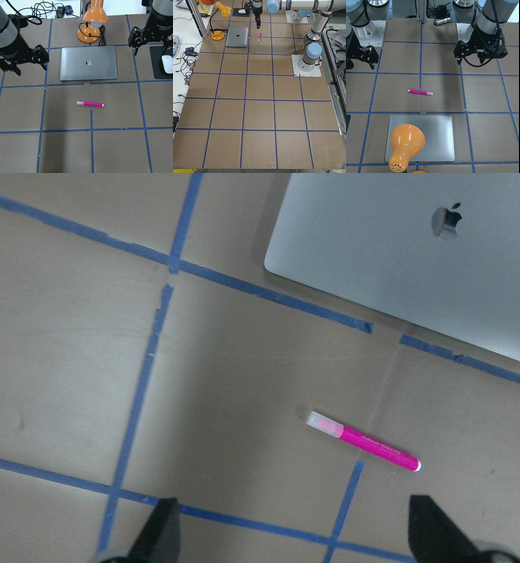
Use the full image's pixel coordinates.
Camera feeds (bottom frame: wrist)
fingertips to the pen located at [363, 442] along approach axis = 263 millimeters
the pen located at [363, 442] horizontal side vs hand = Right
